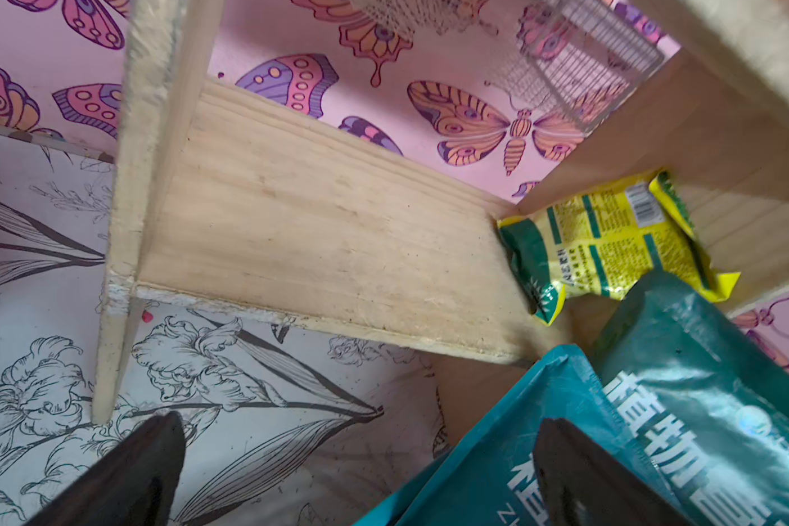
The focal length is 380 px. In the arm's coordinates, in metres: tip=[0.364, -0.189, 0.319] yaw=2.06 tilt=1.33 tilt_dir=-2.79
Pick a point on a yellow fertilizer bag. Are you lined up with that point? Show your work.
Yellow fertilizer bag: at (619, 231)
Going straight down, the gripper lands: below the image
Gap right in the image ≈ 0.246 m
Gap up in the image ≈ 0.191 m
Image right, in the arm's axes = (cos(yaw), sin(yaw)) = (cos(2.06), sin(2.06)) = (-0.470, 0.883)
Image up, in the arm's axes = (-sin(yaw), cos(yaw)) = (-0.883, -0.470)
Move = gap right × image right + gap up × image up = 0.246 × (-0.470, 0.883) + 0.191 × (-0.883, -0.470) = (-0.284, 0.127) m
Target = tip + move = (0.364, -0.189) + (-0.284, 0.127) = (0.080, -0.062) m
Distance to move = √((-0.284)² + 0.127²) = 0.311 m
Lined up (within 0.02 m)? 0.311 ≥ 0.02, so no
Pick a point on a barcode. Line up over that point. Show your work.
Barcode: at (645, 205)
Going straight down, the gripper lands: below the image
Gap right in the image ≈ 0.255 m
Gap up in the image ≈ 0.202 m
Image right, in the arm's axes = (cos(yaw), sin(yaw)) = (cos(2.06), sin(2.06)) = (-0.470, 0.883)
Image up, in the arm's axes = (-sin(yaw), cos(yaw)) = (-0.883, -0.470)
Move = gap right × image right + gap up × image up = 0.255 × (-0.470, 0.883) + 0.202 × (-0.883, -0.470) = (-0.298, 0.130) m
Target = tip + move = (0.364, -0.189) + (-0.298, 0.130) = (0.066, -0.059) m
Distance to move = √((-0.298)² + 0.130²) = 0.325 m
Lined up before the move (within 0.02 m)? 0.325 ≥ 0.02, so no
